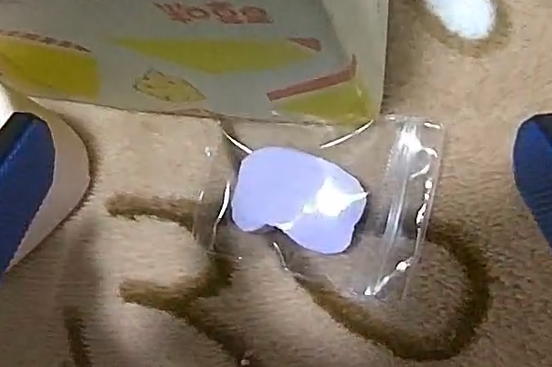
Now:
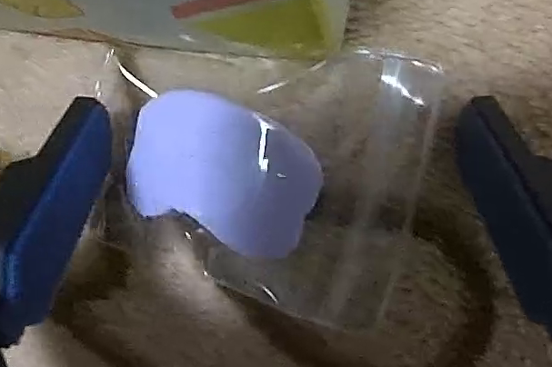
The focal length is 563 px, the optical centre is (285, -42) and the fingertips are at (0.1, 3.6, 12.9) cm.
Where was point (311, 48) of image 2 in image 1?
[358, 117]
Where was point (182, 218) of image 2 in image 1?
[273, 232]
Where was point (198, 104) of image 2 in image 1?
[284, 155]
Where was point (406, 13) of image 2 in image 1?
[421, 89]
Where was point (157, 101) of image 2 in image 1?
[253, 155]
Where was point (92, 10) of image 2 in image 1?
[211, 96]
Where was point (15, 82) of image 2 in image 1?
[144, 147]
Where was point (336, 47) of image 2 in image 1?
[375, 115]
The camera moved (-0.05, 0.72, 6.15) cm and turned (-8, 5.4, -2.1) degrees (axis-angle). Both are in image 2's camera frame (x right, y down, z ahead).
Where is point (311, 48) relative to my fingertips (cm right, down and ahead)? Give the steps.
In image 1: (358, 117)
Lens distortion: too large to triangulate
Depth by eye ≈ 11.5 cm
Right of the camera = (x − centre x) × depth ÷ focal length = (311 − 285) × 11.5 ÷ 563 = 0.5 cm
Down from the camera = (y − centre y) × depth ÷ focal length = (48 − (-42)) × 11.5 ÷ 563 = 1.8 cm
Offset = (right, down, depth) − fingertips = (0.5, 1.8, 11.5) − (0.1, 3.6, 12.9) = (0.4, -1.8, -1.4) cm
Would closing now pinch that exact spot? no
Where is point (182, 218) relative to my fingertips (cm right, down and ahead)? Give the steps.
In image 1: (273, 232)
Lens distortion: too large to triangulate
Depth by eye ≈ 11.1 cm
Right of the camera ≈ -2.2 cm
Down from the camera ≈ 5.6 cm
Offset = (right, down, depth) − fingertips = (-2.2, 5.6, 11.1) − (0.1, 3.6, 12.9) = (-2.3, 2.0, -1.8) cm
Would closing now pinch that exact spot? maybe
